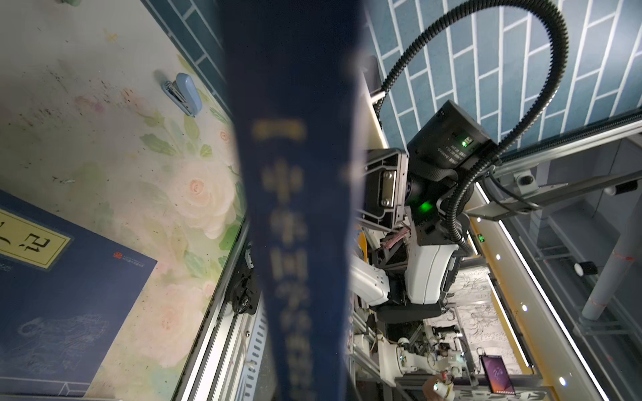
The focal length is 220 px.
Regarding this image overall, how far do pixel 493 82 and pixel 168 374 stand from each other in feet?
2.446

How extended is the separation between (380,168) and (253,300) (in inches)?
13.46

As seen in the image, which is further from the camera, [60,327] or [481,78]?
[481,78]

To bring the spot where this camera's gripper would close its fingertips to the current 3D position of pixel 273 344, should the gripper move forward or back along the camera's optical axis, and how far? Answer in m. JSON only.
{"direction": "back", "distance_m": 0.029}

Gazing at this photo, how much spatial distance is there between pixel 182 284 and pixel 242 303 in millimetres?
108

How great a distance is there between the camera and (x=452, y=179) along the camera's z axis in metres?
0.237

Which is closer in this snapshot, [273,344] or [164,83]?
[273,344]

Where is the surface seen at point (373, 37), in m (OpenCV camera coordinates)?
(0.120, -0.334, 0.441)

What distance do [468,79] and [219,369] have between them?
27.16 inches

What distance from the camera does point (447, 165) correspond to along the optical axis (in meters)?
0.229

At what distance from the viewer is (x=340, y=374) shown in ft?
0.223

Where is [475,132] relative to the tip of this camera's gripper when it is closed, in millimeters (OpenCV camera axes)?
(152, -126, 114)

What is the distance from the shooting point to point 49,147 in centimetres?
23.8

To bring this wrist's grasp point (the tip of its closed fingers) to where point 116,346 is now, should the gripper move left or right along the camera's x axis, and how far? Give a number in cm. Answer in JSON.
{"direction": "left", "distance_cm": 21.4}

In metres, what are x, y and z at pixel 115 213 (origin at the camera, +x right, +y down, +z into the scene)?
(-0.241, -0.008, 0.275)

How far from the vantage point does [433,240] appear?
28.1 cm

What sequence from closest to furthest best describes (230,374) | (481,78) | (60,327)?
(60,327)
(230,374)
(481,78)

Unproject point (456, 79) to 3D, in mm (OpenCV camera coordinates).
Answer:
(307, -277, 477)

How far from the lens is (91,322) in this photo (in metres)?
0.225

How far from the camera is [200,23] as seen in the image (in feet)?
1.508

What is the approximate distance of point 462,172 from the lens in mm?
228

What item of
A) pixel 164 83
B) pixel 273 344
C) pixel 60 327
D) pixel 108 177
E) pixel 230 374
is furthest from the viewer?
pixel 164 83

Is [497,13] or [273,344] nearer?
[273,344]

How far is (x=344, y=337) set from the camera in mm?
67

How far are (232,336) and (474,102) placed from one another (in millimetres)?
668

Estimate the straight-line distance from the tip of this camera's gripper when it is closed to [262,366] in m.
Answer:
0.387

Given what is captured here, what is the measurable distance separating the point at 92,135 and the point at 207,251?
0.658 ft
